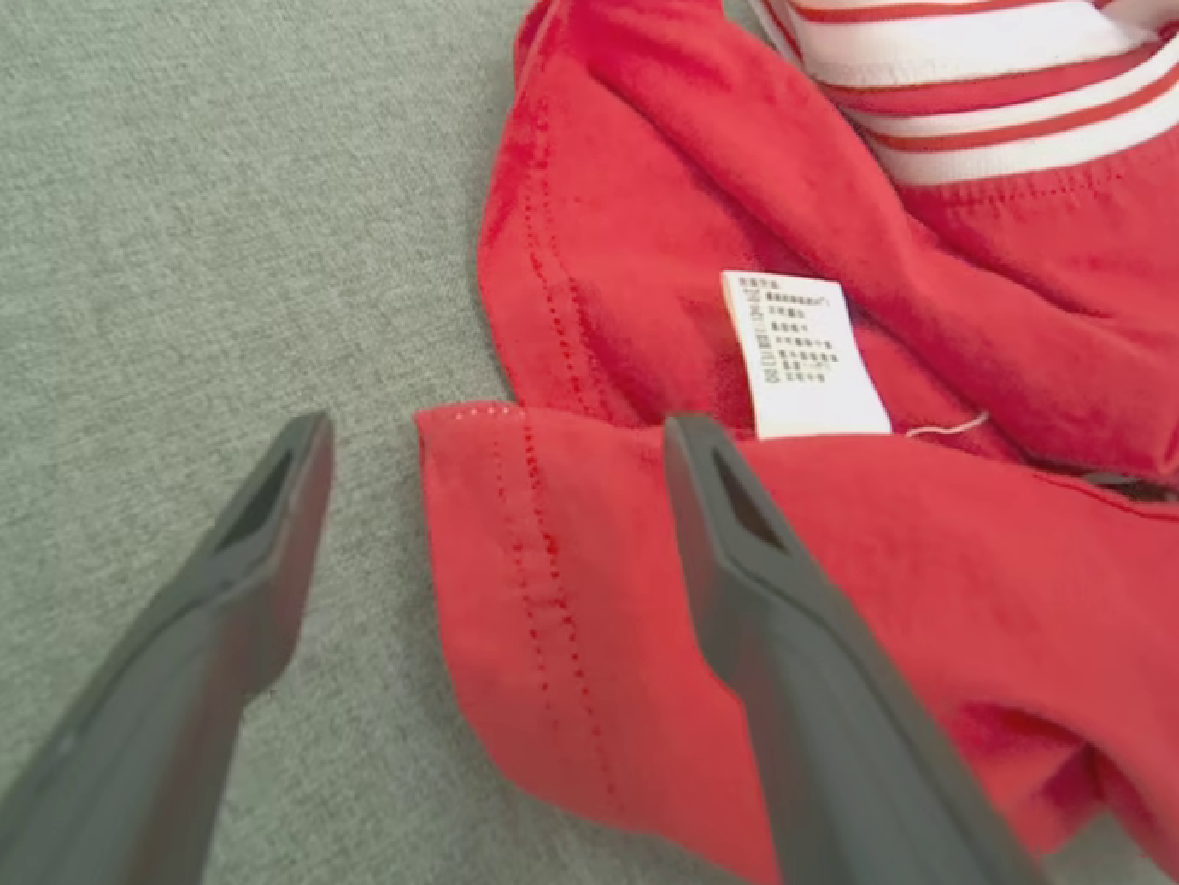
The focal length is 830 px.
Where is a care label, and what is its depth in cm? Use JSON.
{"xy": [800, 356], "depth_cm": 13.5}
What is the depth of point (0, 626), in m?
0.10
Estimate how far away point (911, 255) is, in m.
0.15
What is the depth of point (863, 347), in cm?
15.0
